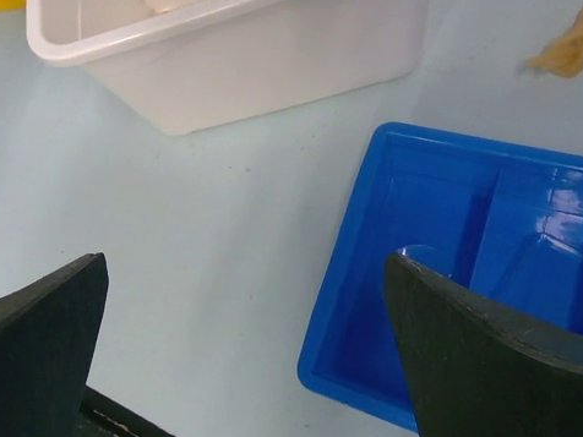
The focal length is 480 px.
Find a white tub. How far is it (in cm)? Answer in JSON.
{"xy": [214, 17], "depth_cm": 32.2}
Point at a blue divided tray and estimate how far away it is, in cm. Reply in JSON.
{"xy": [528, 225], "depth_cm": 37.1}
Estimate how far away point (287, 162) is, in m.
0.462
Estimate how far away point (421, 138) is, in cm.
33.9
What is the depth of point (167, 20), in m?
0.327
